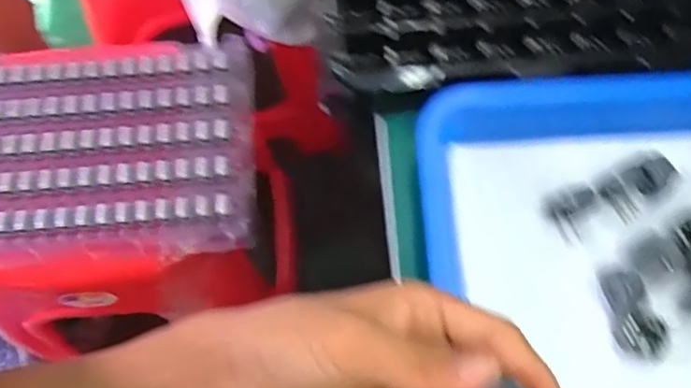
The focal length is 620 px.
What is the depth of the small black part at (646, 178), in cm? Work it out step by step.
Edge pixels: (632, 190), (669, 161)
Real size ≈ 3.0 cm
Apparent size = sqrt((669 - 632)^2 + (190 - 161)^2) = 47 px
Distance = focal length * real size / apparent size = 620 * 3.0 / 47 = 39.6 cm
